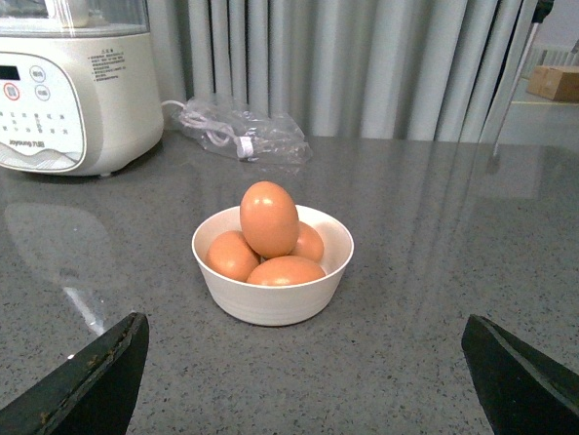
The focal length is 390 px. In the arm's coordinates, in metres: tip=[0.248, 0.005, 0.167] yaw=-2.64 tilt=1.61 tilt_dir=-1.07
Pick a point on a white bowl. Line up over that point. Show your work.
White bowl: pixel (273, 297)
Where the gripper would land: below the picture
Error right in the picture ≈ -0.007 m
Error up in the picture ≈ 0.121 m
Picture right, in the arm's axes = (cos(yaw), sin(yaw)) = (cos(-2.64), sin(-2.64)) = (-0.877, -0.481)
Picture up, in the arm's axes = (-sin(yaw), cos(yaw)) = (0.481, -0.877)
Move = error right × picture right + error up × picture up = -0.007 × (-0.877, -0.481) + 0.121 × (0.481, -0.877) = (0.064, -0.103) m
Goal = tip + move = (0.248, 0.005) + (0.064, -0.103) = (0.312, -0.098) m
Distance to move = √(0.064² + (-0.103)²) = 0.121 m
Lined up to begin with (within 0.02 m)? 0.121 ≥ 0.02, so no
